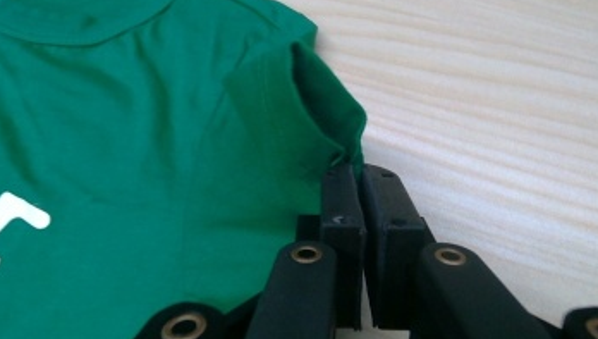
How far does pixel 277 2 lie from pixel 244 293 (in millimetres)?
144

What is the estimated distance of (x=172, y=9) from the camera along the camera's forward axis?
0.628ft

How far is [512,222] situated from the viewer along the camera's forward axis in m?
0.131

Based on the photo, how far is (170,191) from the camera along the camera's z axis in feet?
0.439

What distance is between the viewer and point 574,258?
12.3cm

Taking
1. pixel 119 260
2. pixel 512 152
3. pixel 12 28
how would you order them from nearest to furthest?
pixel 119 260, pixel 512 152, pixel 12 28

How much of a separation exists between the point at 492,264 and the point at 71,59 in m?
0.201

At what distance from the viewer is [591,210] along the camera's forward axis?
13.1 cm

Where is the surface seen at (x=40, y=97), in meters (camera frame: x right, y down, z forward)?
(-0.115, -0.032, 0.171)

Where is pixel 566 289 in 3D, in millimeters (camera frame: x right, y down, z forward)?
(89, 40, 119)

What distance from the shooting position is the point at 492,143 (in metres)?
0.146

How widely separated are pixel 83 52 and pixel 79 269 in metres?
0.114

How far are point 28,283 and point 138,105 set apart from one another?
8.0 cm

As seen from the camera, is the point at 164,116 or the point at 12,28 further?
the point at 12,28

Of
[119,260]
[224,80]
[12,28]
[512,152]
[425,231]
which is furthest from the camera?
[12,28]

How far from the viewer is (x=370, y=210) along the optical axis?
8.6cm

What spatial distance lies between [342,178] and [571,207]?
95 millimetres

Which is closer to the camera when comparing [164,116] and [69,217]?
[69,217]

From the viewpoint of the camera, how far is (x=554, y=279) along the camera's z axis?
121 mm

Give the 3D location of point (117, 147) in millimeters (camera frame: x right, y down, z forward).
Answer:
(-71, -9, 150)

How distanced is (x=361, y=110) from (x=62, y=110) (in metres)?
0.129

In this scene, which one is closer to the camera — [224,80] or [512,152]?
[512,152]

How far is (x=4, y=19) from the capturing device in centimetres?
19.6
